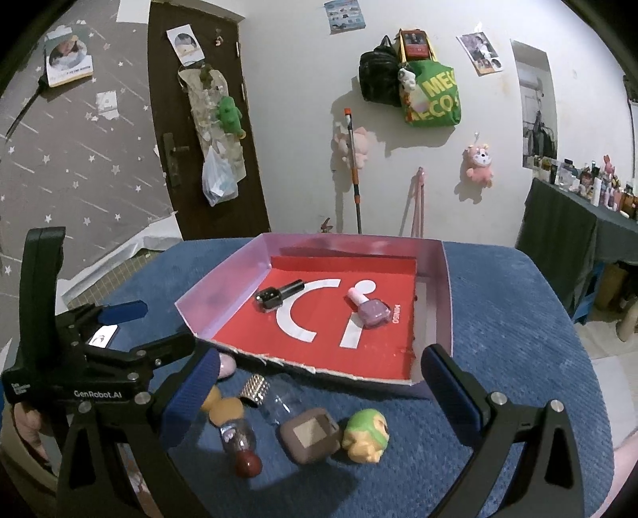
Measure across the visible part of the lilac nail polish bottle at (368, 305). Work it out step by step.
True span ≈ 3.2 cm
Edge pixels: (357, 311), (379, 300)
Span in the image = √((379 − 357)² + (311 − 300)²) = 25 px
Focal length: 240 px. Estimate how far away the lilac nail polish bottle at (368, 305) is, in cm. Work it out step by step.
Distance from the camera = focal length × true span / span in the image = 240 × 3.2 / 25 = 30.7 cm
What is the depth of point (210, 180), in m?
1.046
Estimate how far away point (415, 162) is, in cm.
123.9
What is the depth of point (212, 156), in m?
1.046
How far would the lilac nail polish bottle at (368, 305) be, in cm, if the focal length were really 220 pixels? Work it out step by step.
Distance from the camera = focal length × true span / span in the image = 220 × 3.2 / 25 = 28.2 cm
